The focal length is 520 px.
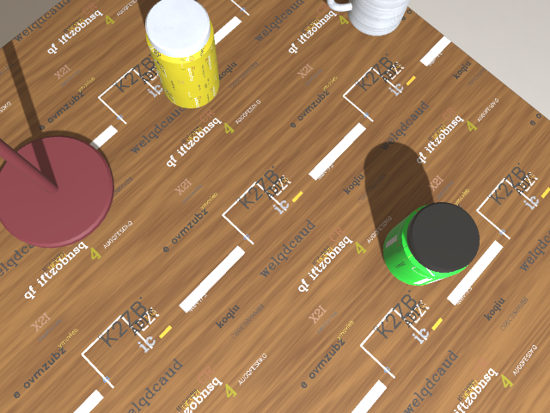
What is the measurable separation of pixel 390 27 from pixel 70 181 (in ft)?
1.51

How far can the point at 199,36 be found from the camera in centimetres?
54.4

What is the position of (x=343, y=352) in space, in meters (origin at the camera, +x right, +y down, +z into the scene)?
(0.079, 0.169, 0.598)

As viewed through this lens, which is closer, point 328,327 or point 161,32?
point 161,32

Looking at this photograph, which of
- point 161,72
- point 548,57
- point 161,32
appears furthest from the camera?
point 548,57

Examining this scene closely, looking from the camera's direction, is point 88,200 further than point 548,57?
No

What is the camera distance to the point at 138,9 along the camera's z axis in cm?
70.4

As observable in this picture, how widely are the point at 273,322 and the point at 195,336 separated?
9.2 centimetres

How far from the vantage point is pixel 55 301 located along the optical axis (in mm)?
599

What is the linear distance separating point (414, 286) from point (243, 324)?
0.21 metres

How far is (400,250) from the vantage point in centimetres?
55.7

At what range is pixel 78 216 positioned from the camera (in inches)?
24.08

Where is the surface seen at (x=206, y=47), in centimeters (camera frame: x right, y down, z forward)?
(-7.4, -17.3, 56.2)

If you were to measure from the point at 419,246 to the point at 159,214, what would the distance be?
0.31 m

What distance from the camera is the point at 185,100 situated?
25.23 inches

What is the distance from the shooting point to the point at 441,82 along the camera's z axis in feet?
2.28

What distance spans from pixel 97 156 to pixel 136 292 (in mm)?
174

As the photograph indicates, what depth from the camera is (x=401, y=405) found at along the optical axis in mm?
586

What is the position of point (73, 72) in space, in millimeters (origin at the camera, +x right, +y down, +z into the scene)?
(-264, -175, 675)

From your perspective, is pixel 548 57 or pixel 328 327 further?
pixel 548 57

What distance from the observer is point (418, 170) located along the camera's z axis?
66.1 centimetres

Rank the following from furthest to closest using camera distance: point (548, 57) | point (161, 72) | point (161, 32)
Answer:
1. point (548, 57)
2. point (161, 72)
3. point (161, 32)

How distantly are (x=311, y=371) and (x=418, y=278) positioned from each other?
0.528 feet
